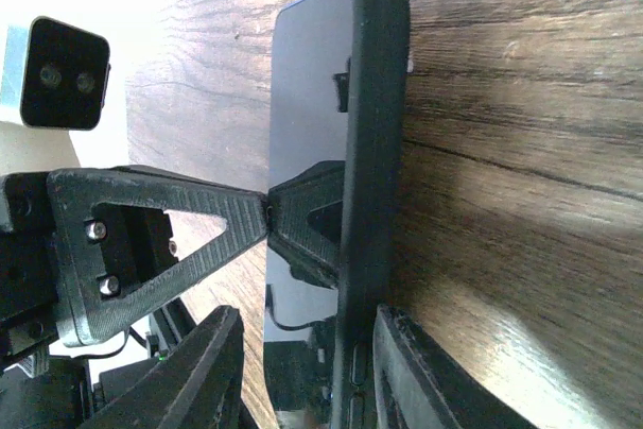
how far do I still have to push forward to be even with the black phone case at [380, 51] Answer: ~1.8 centimeters
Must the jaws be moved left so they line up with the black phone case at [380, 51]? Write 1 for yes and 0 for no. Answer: 0
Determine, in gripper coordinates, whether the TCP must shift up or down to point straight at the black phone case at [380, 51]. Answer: up
